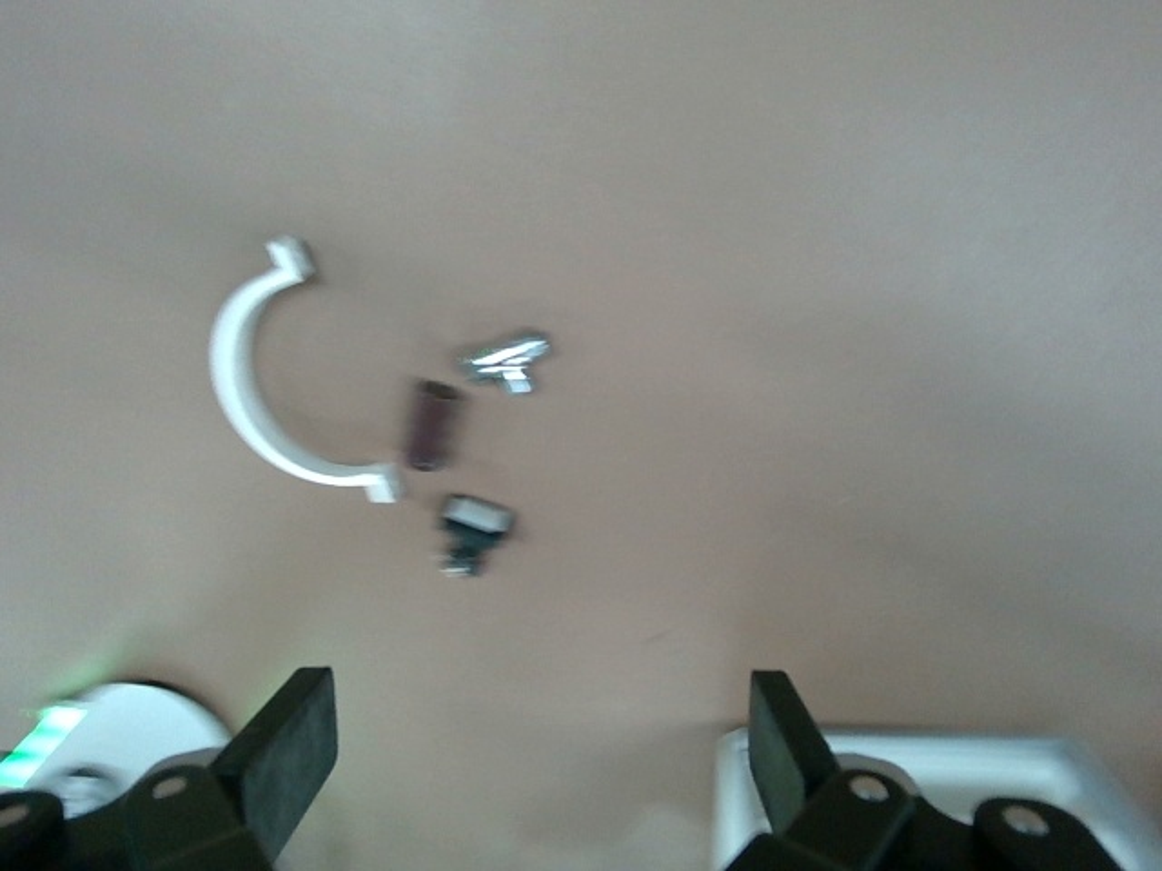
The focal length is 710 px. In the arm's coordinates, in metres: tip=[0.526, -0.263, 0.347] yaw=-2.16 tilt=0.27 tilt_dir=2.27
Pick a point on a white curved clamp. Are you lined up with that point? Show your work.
White curved clamp: at (231, 369)
Going straight down, the gripper lands at: (609, 361)
Error right in the picture ≈ -0.270 m
Error up in the picture ≈ -0.003 m
Picture right, in the arm's axes = (cos(yaw), sin(yaw)) = (cos(-2.16), sin(-2.16)) = (-0.556, -0.831)
Picture up, in the arm's axes = (-sin(yaw), cos(yaw)) = (0.831, -0.556)
Move = error right × picture right + error up × picture up = -0.270 × (-0.556, -0.831) + (-0.003) × (0.831, -0.556) = (0.148, 0.226) m
Target = tip + move = (0.526, -0.263) + (0.148, 0.226) = (0.674, -0.037) m
Length of the move = √(0.148² + 0.226²) = 0.270 m
Lined up (within 0.02 m)? 0.270 ≥ 0.02, so no
